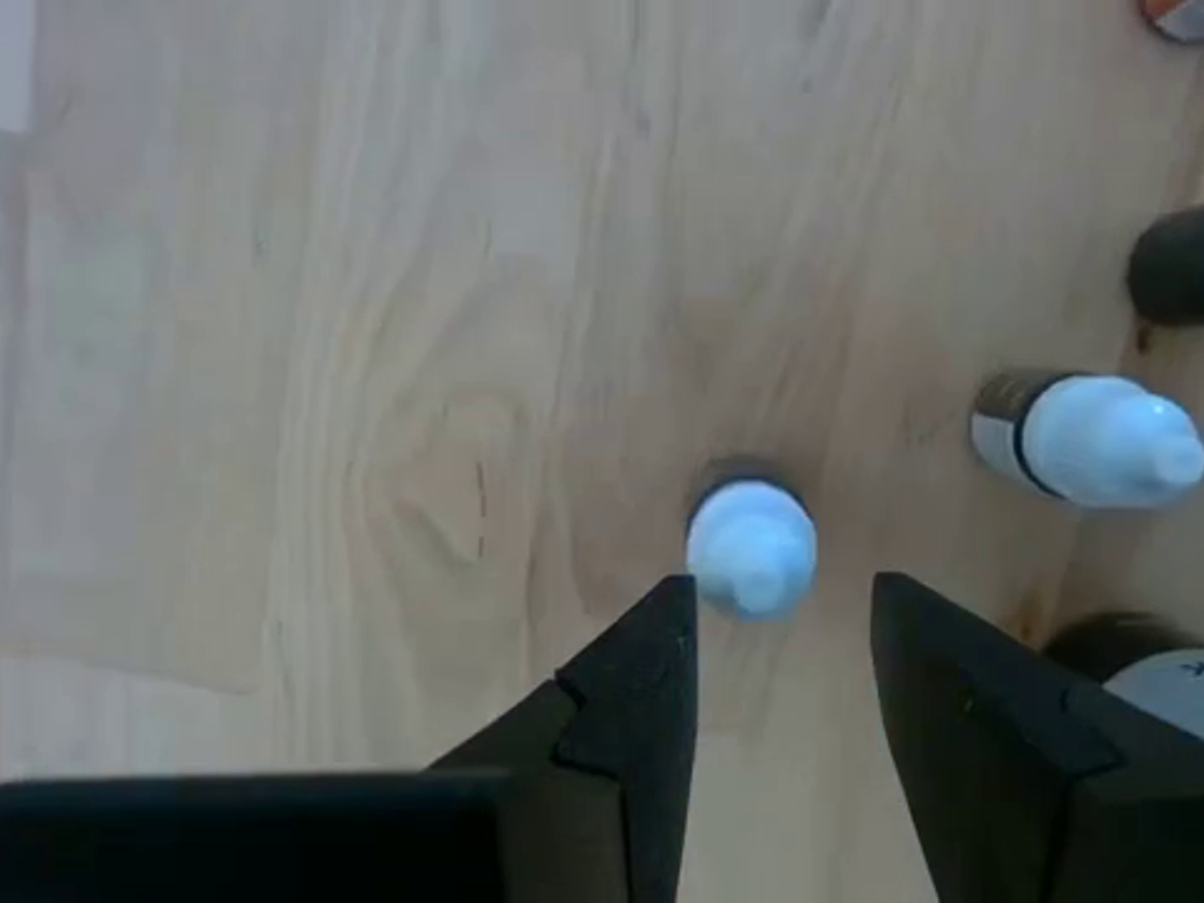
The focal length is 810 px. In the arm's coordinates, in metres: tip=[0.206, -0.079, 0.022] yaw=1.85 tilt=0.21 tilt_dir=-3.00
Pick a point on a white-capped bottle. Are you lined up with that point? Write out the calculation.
White-capped bottle: at (751, 543)
Where the gripper would land: (779, 601)
Offset right in the picture ≈ -0.004 m
Offset up in the picture ≈ 0.008 m
Picture right, in the arm's axes = (cos(yaw), sin(yaw)) = (cos(1.85), sin(1.85)) = (-0.276, 0.961)
Picture up, in the arm's axes = (-sin(yaw), cos(yaw)) = (-0.961, -0.276)
Move = offset right × picture right + offset up × picture up = -0.004 × (-0.276, 0.961) + 0.008 × (-0.961, -0.276) = (-0.007, -0.006) m
New position = tip + move = (0.206, -0.079) + (-0.007, -0.006) = (0.199, -0.085) m
Length of the move = √((-0.007)² + (-0.006)²) = 0.009 m
Lined up (within 0.02 m)? 0.009 < 0.02, so yes
